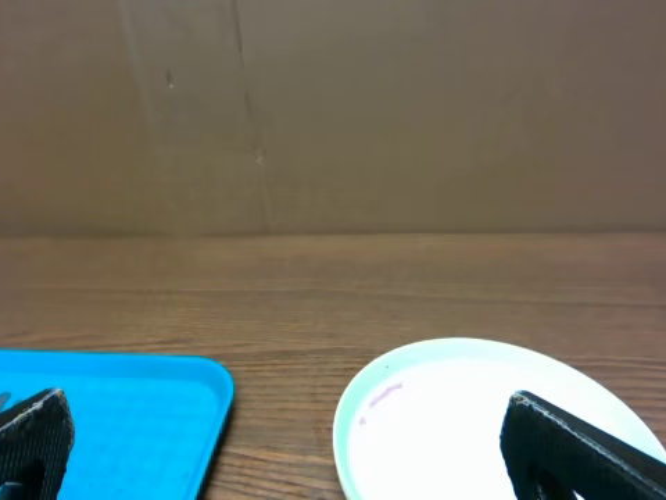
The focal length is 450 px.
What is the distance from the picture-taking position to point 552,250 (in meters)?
0.567

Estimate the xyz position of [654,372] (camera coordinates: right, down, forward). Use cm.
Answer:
(24.3, 9.4, 36.9)

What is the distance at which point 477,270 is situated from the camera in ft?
1.750

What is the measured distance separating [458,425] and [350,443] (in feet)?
0.254

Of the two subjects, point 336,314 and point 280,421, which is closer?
point 280,421

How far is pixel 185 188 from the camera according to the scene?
637 mm

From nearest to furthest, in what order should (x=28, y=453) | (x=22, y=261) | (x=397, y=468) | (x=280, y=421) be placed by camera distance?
(x=28, y=453), (x=397, y=468), (x=280, y=421), (x=22, y=261)

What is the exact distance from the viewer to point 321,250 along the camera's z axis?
1.974 ft

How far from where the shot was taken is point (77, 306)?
49.8 cm

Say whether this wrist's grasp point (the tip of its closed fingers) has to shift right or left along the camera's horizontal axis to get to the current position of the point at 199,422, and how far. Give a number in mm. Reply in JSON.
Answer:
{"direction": "left", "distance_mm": 91}

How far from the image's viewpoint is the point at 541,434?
0.085 metres

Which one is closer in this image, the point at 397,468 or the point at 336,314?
the point at 397,468

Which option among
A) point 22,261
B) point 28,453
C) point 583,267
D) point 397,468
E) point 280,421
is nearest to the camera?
point 28,453

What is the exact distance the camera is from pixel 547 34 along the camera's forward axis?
0.507m

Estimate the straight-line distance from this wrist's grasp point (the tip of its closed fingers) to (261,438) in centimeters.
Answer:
25.0

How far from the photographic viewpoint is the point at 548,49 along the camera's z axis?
515 mm

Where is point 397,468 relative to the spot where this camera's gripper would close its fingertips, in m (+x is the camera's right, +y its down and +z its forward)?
(0.050, 0.101, 0.191)

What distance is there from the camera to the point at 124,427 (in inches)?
12.89

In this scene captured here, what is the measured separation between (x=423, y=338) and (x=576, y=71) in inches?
13.75

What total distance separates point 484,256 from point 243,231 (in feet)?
1.089

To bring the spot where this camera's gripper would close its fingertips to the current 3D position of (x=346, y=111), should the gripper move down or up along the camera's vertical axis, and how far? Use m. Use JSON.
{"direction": "up", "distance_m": 0.208}

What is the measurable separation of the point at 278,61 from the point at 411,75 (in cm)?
16.1

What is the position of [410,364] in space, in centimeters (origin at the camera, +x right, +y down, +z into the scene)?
(5.8, 8.8, 35.3)

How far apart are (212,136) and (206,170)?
50mm

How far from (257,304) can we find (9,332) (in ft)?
0.903

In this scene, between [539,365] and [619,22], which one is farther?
[619,22]

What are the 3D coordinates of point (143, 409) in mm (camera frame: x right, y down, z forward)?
(-151, 127, 343)
